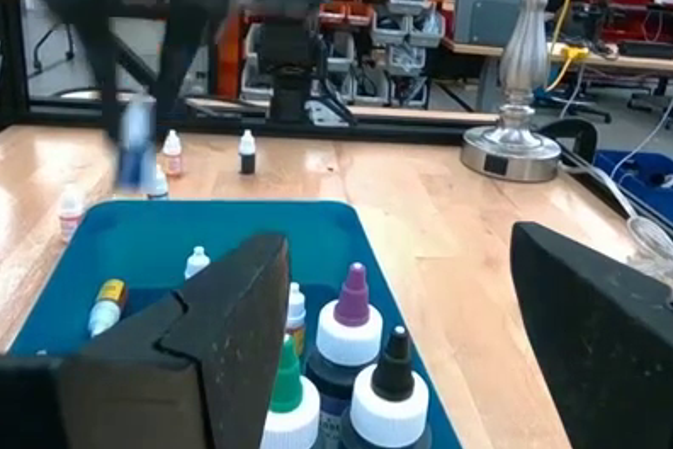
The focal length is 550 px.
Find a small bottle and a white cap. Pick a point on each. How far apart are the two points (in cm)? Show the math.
Small bottle: at (114, 284), depth ≈ 36.9 cm
White cap: at (386, 420), depth ≈ 18.9 cm
Difference across the image ≈ 17.0 cm
Depth difference = 36.9 - 18.9 = 18.0 cm
Total distance = sqrt(difference across the image^2 + depth difference^2) = sqrt(17.0^2 + 18.0^2) = 24.8 cm
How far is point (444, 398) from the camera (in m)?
0.33
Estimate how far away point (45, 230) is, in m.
0.47
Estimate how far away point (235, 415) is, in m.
0.07
